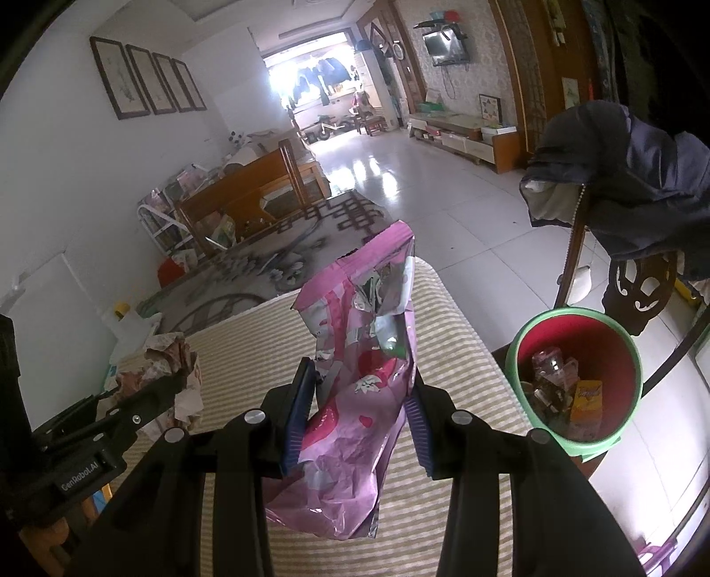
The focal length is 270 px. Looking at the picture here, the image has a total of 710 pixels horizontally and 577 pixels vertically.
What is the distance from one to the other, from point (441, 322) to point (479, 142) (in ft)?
8.19

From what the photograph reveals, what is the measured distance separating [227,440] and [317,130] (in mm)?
5676

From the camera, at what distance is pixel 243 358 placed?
0.41m

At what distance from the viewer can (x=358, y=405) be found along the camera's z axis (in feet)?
0.30

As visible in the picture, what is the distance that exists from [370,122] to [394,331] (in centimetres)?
511.8

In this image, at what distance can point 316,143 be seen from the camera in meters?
4.72

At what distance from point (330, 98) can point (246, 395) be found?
219.04 inches

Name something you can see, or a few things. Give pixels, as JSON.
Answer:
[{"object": "wooden chair", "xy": [639, 289]}, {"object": "dark jacket", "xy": [621, 178]}, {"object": "pink foil snack bag", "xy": [355, 377]}]

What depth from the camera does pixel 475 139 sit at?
2.13 m

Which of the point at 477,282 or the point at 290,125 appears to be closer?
the point at 477,282

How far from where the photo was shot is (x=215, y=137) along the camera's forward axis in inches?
91.02

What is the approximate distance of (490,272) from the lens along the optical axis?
4.370ft

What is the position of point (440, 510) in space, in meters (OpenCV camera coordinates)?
(0.078, 0.196, 0.187)

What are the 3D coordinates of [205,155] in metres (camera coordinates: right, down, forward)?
(-1.336, -1.274, 1.913)

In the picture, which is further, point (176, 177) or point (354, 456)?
point (176, 177)

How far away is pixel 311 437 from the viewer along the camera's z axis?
0.09 m

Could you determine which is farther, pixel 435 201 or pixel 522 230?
pixel 435 201

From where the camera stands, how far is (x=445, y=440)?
69 millimetres
